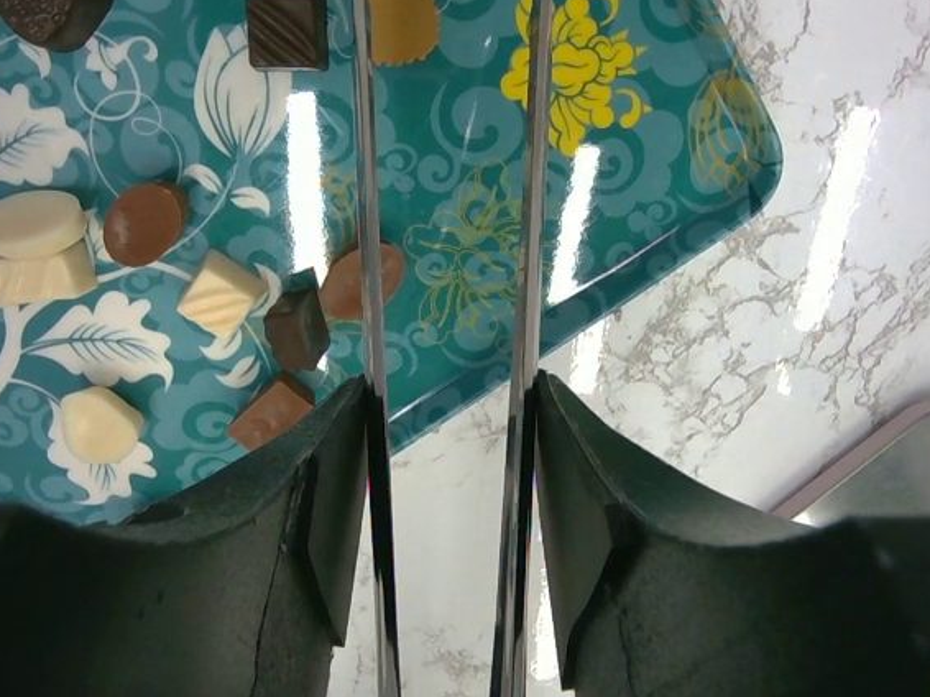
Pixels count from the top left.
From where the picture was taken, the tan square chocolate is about 21.3 centimeters away.
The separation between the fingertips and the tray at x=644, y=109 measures 15.5 centimeters.
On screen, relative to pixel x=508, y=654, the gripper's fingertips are higher.
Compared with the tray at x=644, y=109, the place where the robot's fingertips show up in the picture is lower.
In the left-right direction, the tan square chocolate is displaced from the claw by 1.6 centimeters to the left.
